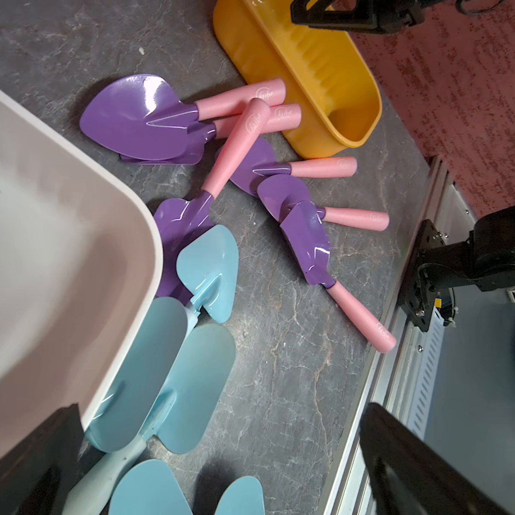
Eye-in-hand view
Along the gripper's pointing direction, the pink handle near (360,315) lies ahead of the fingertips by 22 cm.
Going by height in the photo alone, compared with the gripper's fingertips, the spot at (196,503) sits lower.
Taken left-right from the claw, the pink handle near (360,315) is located 17 cm to the right.
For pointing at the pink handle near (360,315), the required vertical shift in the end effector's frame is down.
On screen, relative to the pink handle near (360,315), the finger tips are lower.
